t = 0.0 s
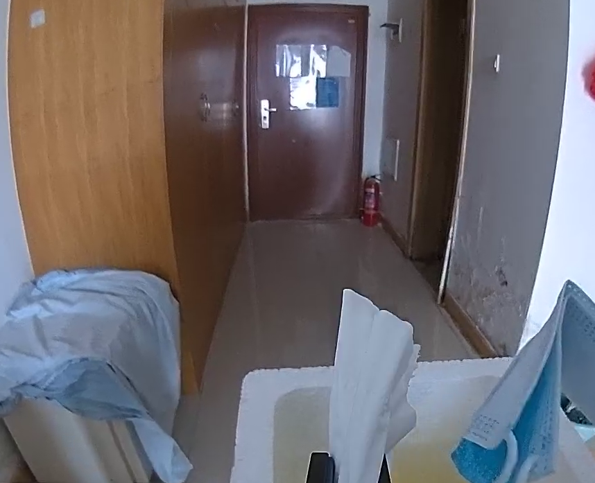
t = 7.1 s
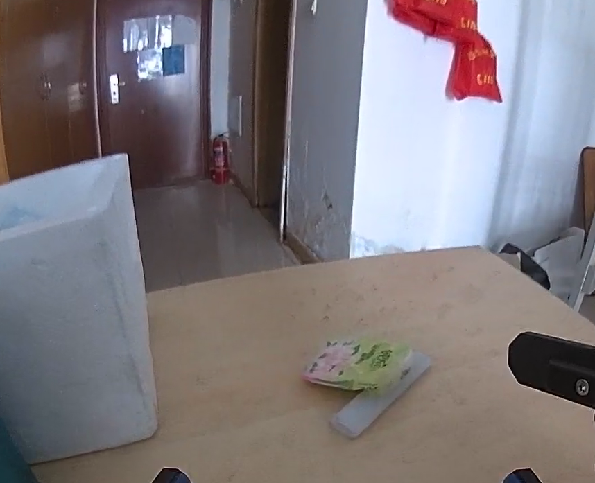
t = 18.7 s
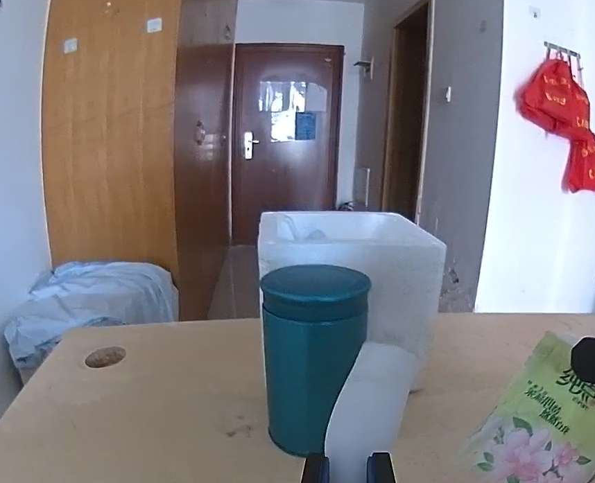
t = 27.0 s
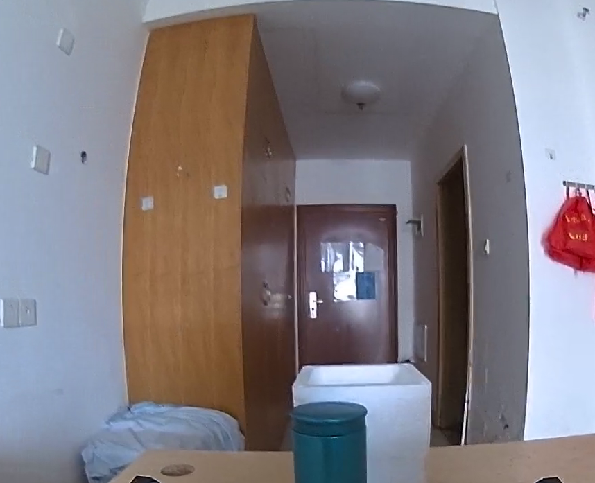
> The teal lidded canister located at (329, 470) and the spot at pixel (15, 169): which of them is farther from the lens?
The spot at pixel (15, 169) is further away.
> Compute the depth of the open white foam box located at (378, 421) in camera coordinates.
I'd estimate 1.6 feet.
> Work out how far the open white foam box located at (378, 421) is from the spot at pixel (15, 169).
About 4.4 feet, straight-line.
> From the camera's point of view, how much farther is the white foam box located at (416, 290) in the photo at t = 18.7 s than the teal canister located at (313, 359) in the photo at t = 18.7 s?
0.3 feet farther.
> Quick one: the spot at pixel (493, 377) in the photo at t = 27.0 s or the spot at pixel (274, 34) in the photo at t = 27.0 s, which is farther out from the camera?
It would be the spot at pixel (274, 34) in the photo at t = 27.0 s.
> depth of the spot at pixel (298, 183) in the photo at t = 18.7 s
Estimated at 13.7 feet.
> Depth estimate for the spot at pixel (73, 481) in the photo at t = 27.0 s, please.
Roughly 4.1 feet from the viewpoint.
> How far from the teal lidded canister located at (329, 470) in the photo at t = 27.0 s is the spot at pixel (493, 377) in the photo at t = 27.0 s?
My estimate is 6.3 feet.
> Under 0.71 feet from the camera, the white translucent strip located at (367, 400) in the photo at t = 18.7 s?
yes
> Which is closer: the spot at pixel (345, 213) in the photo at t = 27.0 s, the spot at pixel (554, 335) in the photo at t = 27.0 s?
That's the spot at pixel (554, 335) in the photo at t = 27.0 s.
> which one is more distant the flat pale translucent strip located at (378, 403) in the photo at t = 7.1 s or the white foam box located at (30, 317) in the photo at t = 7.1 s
The flat pale translucent strip is further.
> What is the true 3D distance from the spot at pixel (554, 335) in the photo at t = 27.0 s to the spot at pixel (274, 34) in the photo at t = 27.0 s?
The distance is about 7.1 feet.
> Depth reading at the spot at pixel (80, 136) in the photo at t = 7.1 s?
I'd say 8.9 feet.
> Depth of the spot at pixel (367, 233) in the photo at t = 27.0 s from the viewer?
14.4 feet, roughly.
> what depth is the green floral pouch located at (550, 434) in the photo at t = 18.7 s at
Its depth is about 0.5 feet.
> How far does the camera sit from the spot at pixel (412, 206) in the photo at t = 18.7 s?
Its depth is about 10.2 feet.
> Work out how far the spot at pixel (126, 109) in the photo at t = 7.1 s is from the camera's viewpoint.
About 11.6 feet from the camera.
